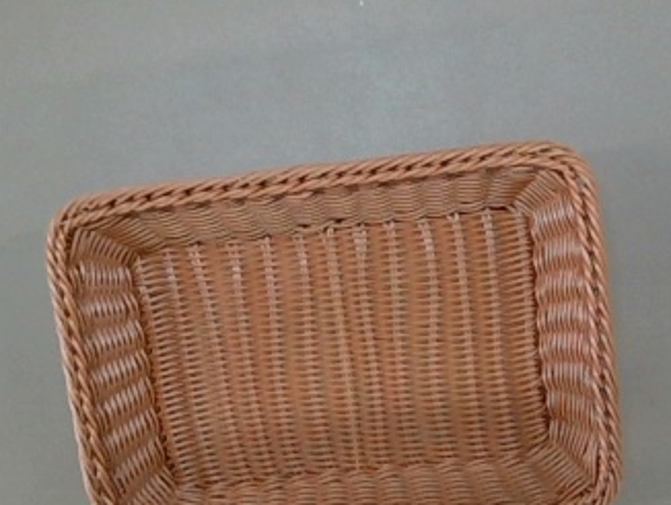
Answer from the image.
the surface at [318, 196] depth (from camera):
51 centimeters
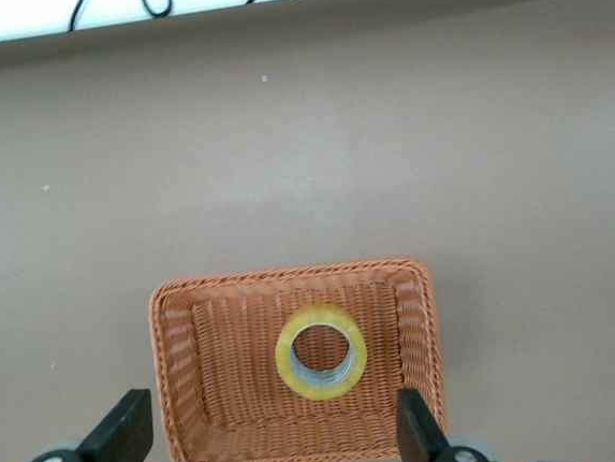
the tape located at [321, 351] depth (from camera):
56 centimeters
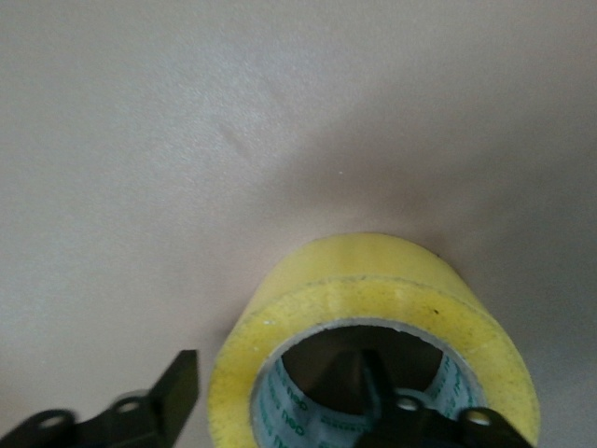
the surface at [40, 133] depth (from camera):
15 centimeters
